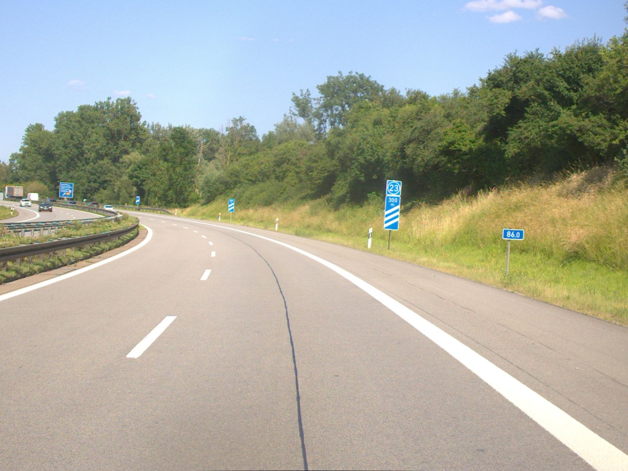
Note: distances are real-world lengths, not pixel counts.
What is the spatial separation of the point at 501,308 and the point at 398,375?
9244mm

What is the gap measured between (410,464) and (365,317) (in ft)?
38.6

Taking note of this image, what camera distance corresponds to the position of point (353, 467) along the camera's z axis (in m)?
8.22

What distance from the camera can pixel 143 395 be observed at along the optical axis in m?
11.5

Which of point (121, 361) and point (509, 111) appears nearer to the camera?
point (121, 361)

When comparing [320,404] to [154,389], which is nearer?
[320,404]

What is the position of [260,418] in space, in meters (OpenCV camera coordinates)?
(-0.41, 1.39, 10.29)

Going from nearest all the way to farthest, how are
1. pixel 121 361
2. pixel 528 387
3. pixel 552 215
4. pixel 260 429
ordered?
1. pixel 260 429
2. pixel 528 387
3. pixel 121 361
4. pixel 552 215

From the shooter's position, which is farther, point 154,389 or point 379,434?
point 154,389

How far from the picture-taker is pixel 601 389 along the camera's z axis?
12.0 meters

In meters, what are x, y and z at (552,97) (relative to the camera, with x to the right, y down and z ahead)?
(10.07, -5.78, 56.74)

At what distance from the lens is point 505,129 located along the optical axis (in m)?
66.8

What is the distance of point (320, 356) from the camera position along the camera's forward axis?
578 inches

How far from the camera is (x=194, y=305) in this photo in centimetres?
2295

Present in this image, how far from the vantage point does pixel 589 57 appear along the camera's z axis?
5569cm

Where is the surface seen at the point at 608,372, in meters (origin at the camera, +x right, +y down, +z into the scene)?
(2.89, 1.33, 13.20)

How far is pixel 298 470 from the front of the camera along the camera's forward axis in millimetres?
8102

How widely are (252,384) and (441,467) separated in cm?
427

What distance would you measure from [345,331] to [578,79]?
4044 centimetres

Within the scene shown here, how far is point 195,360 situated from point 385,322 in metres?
5.30

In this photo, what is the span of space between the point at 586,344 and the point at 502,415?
5.87 m

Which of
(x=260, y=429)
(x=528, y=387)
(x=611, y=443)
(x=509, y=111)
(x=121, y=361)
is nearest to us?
(x=611, y=443)

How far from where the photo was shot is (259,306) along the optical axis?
74.8 feet
